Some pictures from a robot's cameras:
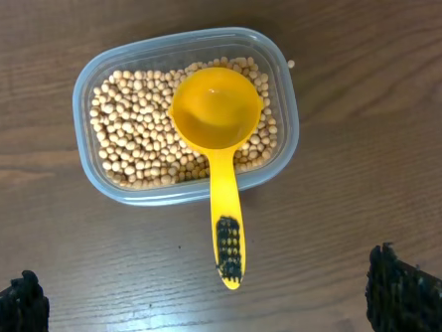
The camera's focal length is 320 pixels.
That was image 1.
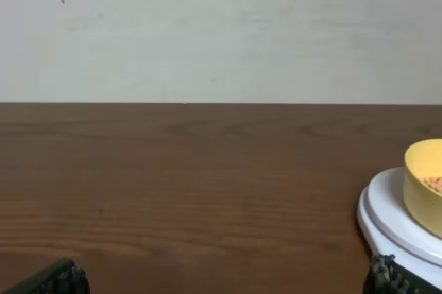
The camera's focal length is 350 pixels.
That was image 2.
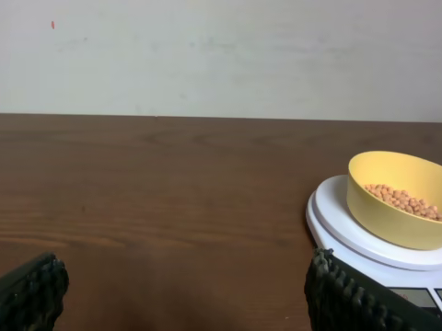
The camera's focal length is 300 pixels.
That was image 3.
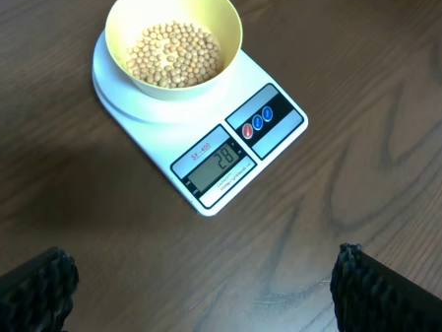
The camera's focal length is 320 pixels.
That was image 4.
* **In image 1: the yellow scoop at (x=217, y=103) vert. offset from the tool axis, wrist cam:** up by 19 mm
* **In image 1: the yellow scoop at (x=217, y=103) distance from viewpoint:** 249 mm
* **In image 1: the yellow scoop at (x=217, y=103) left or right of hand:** right
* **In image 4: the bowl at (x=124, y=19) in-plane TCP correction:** left by 77 mm; up by 55 mm
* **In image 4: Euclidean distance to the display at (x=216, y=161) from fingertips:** 219 mm
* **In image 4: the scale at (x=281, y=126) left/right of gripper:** right
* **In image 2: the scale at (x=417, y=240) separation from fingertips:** 260 mm
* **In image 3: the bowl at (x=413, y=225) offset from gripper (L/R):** right by 194 mm
